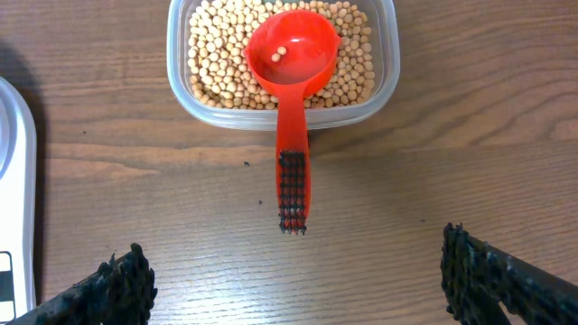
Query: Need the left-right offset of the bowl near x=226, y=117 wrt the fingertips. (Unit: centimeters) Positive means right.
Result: -4.0
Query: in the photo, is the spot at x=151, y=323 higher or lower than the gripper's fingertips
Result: Lower
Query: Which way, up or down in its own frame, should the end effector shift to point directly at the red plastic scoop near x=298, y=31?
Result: up
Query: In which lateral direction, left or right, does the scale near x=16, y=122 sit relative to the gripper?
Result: left
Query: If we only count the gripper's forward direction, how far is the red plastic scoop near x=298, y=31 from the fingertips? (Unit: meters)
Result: 0.174
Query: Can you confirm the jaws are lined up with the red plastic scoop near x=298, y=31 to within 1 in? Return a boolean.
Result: False
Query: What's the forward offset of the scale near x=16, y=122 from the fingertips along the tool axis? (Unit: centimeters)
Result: 15.2
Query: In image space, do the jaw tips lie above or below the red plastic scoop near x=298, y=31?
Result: Below
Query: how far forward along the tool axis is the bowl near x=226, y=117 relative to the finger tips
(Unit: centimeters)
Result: 11.6
